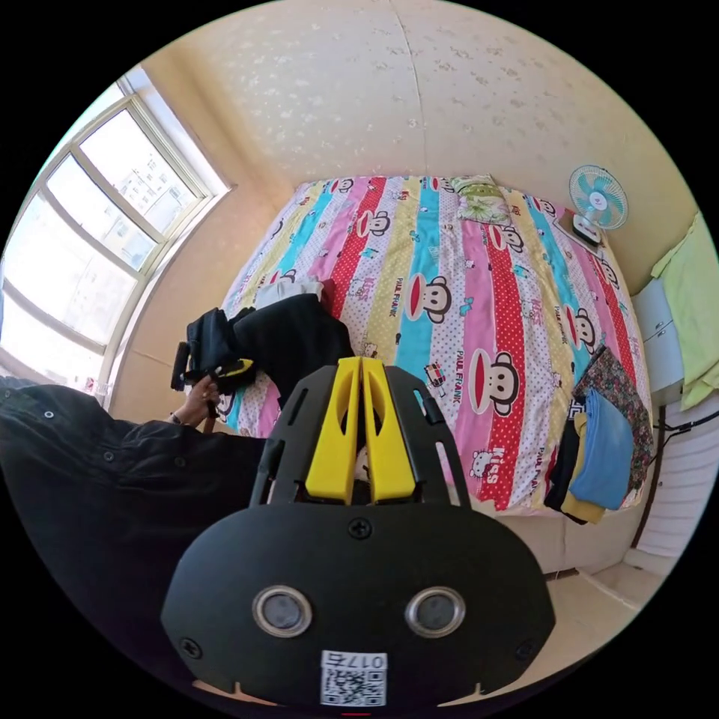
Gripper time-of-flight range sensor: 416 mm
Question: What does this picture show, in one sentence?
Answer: It shows a wrist or handheld gripper camera's view of a bedroom where someone is handling dark clothes on a brightly patterned bed.

Question: depth from camera for the surface at (484, 433)
(in inches)
Answer: 19.7 inches.

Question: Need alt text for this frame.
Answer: A black and yellow gripper in front of a bed with a striped monkey-print cover and piles of clothes.

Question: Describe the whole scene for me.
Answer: Fisheye view of a bedroom, with a black and yellow gripper in the foreground and a bed under a colorful striped cartoon-monkey cover. Dark clothing is bunched on the left of the bed near a person's hand, and folded clothes sit at the right edge. There's a bright window on the left and a small blue fan at the far right corner.

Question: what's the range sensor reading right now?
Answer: 416 mm

